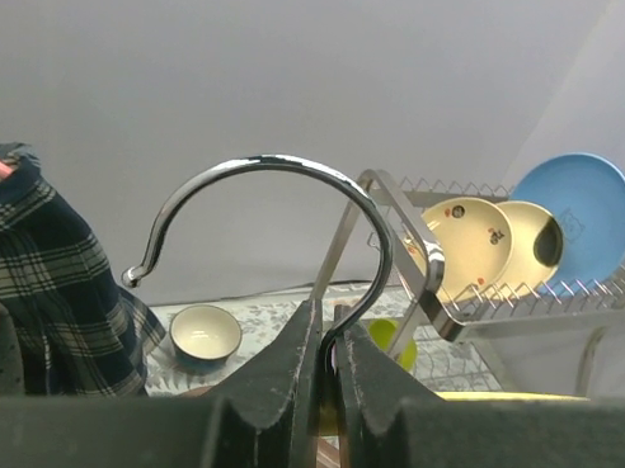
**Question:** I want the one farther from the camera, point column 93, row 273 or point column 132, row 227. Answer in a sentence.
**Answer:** My answer is point column 132, row 227.

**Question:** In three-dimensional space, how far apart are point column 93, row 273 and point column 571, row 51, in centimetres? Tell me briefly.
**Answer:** Somewhere around 85.8 centimeters.

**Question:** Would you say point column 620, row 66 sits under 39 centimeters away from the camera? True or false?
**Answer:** False

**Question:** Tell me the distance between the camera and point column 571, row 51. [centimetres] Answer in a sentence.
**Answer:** It's roughly 87.1 centimeters from the lens.

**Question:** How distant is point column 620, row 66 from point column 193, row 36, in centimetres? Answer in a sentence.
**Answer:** The distance is about 67.1 centimeters.

